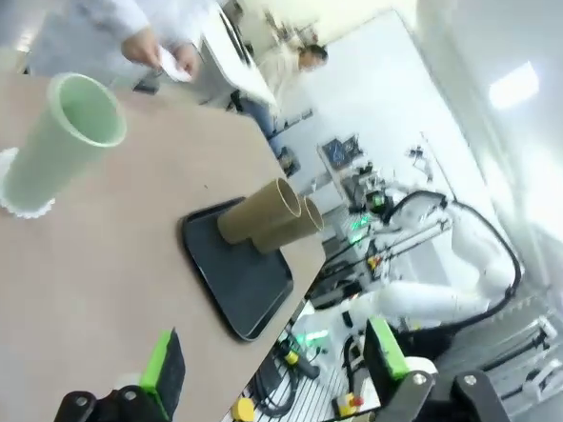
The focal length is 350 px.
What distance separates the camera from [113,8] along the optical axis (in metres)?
0.548

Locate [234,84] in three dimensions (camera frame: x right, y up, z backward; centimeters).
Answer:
(-18.9, 51.7, -133.8)

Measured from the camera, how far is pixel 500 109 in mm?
2877

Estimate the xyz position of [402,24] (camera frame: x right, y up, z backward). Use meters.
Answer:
(1.379, 2.125, -3.378)

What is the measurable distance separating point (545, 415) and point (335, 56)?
4170 millimetres

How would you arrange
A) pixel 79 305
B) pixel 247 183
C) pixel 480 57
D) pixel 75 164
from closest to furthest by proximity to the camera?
pixel 75 164 < pixel 79 305 < pixel 247 183 < pixel 480 57

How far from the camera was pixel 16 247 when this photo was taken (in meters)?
0.298

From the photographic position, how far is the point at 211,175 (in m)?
0.781

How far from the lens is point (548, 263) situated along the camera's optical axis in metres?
3.040

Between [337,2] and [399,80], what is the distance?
68.51 inches

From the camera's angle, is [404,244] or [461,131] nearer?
[404,244]

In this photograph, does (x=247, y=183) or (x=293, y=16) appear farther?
(x=293, y=16)

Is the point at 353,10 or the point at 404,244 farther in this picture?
the point at 353,10

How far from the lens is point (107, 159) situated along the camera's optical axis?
1.621 feet

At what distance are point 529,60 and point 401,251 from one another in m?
1.955

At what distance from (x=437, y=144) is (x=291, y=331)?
3.079 meters

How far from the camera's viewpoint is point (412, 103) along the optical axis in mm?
3439

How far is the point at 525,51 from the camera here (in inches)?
79.94

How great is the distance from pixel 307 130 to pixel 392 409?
3760 millimetres

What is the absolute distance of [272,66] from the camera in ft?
9.032

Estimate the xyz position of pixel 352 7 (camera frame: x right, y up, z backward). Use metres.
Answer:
(0.991, 2.816, -4.141)

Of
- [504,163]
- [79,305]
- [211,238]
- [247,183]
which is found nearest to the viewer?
[79,305]

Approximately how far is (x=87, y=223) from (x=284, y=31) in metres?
4.558
